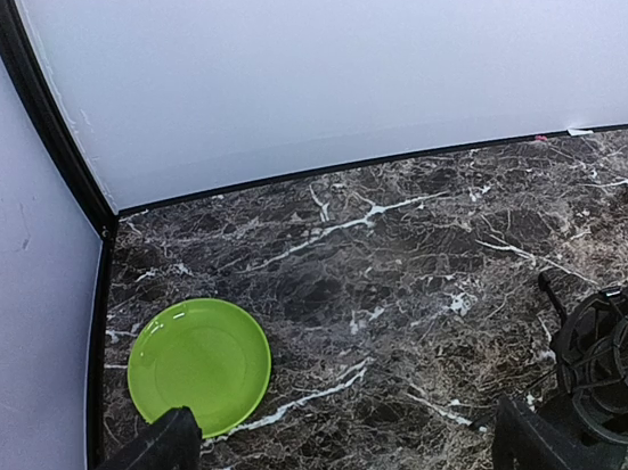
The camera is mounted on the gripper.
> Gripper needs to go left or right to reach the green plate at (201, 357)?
left
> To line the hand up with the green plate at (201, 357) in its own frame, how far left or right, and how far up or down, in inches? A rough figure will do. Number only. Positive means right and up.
-6, -7
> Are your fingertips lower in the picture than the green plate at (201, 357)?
yes
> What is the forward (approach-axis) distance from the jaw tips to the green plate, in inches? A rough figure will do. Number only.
8
